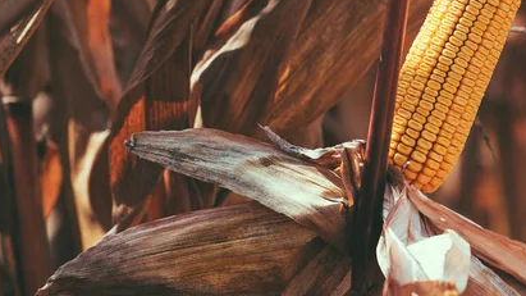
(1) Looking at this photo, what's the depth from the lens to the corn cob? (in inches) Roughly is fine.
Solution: Estimated at 32 inches.
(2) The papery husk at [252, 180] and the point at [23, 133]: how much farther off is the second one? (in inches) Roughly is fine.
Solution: The gap is 6 inches.
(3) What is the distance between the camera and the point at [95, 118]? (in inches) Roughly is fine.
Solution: Approximately 41 inches.
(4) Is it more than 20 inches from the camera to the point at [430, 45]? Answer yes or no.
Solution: Yes.
